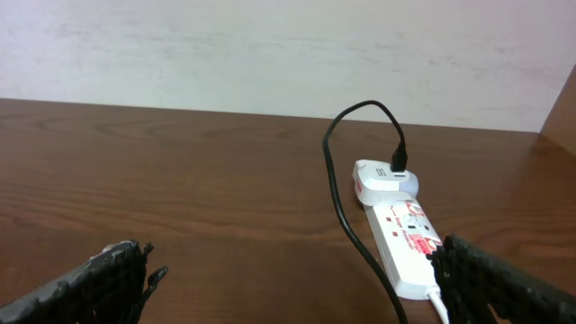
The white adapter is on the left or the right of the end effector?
right
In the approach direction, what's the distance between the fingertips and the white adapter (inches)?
6.9 inches
